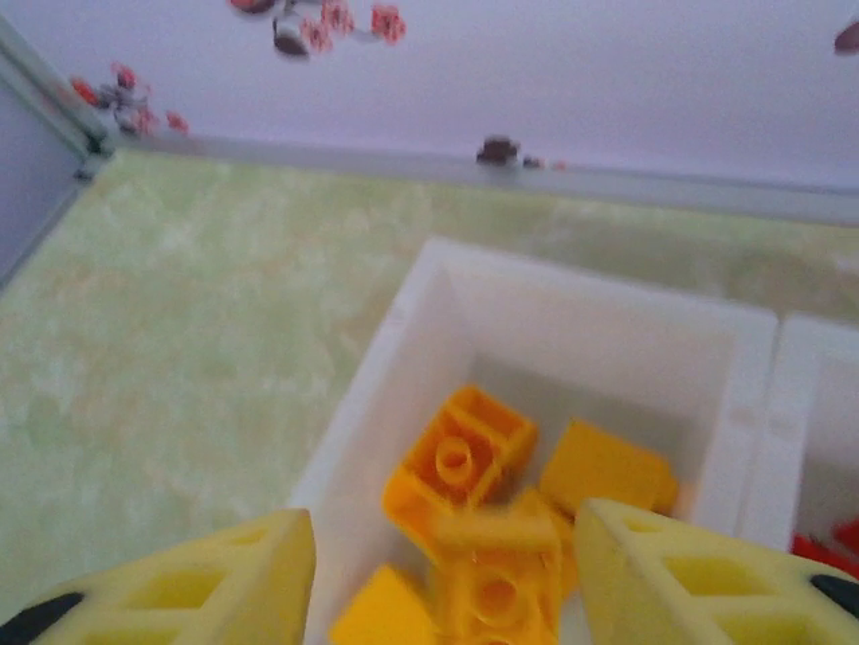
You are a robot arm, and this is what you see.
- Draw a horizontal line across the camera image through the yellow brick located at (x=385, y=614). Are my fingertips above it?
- yes
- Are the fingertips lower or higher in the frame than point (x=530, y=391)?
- lower
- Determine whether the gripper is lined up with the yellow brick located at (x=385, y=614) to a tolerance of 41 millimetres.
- no
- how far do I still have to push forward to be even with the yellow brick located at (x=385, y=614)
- 53 millimetres
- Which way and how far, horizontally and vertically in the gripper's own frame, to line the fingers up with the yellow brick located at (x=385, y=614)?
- 18 millimetres to the left, then 96 millimetres down
